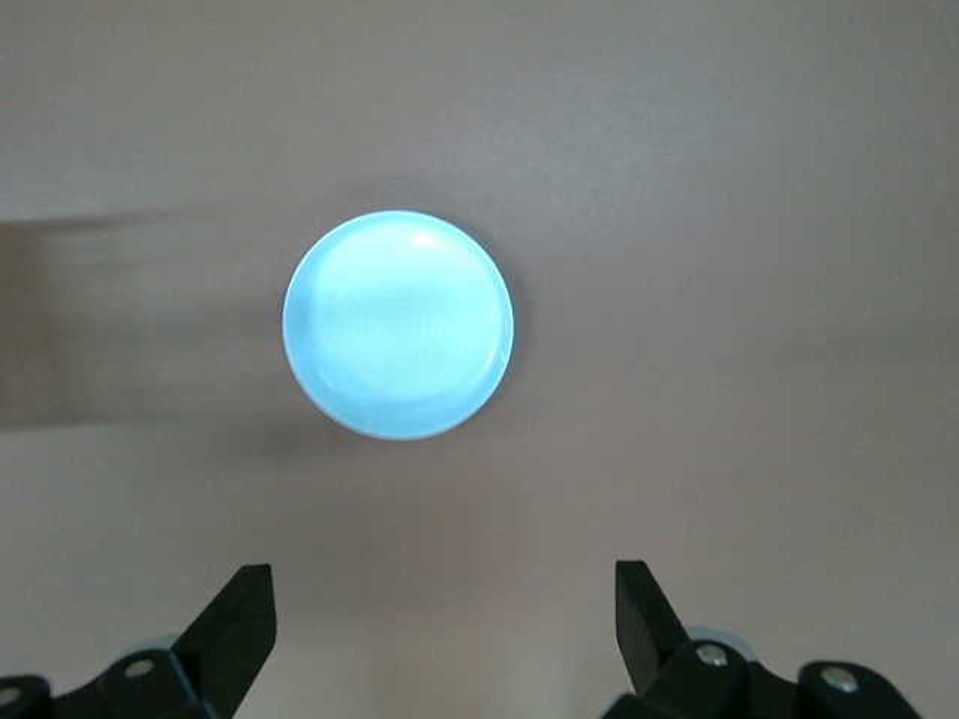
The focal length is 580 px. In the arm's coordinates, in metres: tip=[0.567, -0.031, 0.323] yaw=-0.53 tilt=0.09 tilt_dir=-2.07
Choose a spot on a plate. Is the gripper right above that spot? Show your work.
Plate: at (397, 307)
Where the gripper would land: (465, 352)
Gap right in the picture ≈ -0.054 m
Gap up in the picture ≈ 0.038 m
Picture right, in the arm's axes = (cos(yaw), sin(yaw)) = (cos(-0.53), sin(-0.53)) = (0.863, -0.506)
Picture up, in the arm's axes = (-sin(yaw), cos(yaw)) = (0.506, 0.863)
Move = gap right × picture right + gap up × picture up = -0.054 × (0.863, -0.506) + 0.038 × (0.506, 0.863) = (-0.027, 0.060) m
New position = tip + move = (0.567, -0.031) + (-0.027, 0.060) = (0.540, 0.029) m
Length of the move = √((-0.027)² + 0.060²) = 0.066 m
Lined up (within 0.02 m)? 0.066 ≥ 0.02, so no
